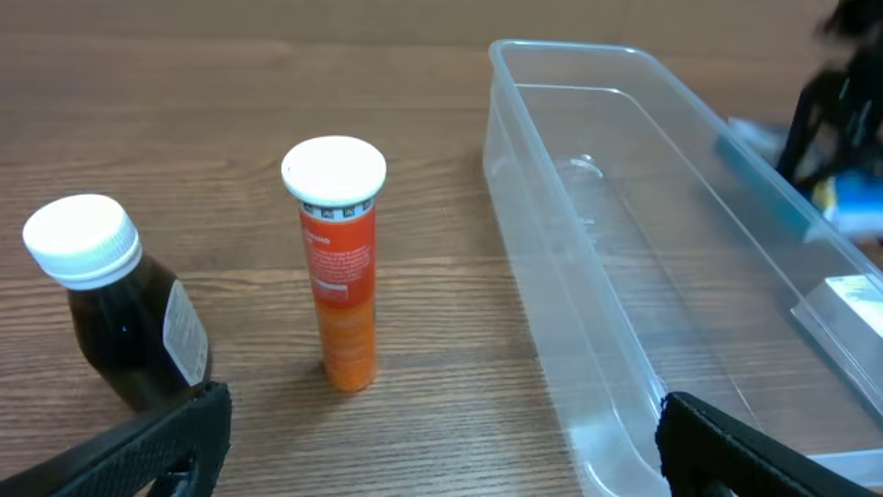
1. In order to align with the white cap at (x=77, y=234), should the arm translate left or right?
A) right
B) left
B)
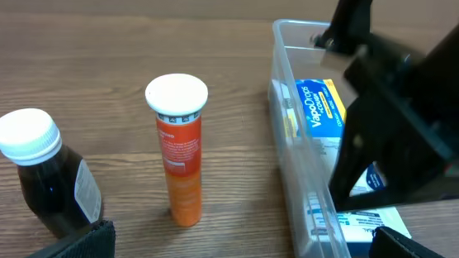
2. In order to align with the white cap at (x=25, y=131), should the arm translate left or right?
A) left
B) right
A)
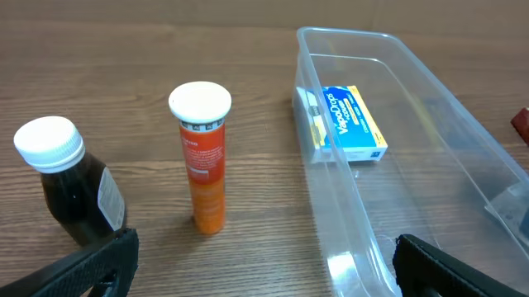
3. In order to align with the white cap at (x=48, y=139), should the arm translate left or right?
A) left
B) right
A)
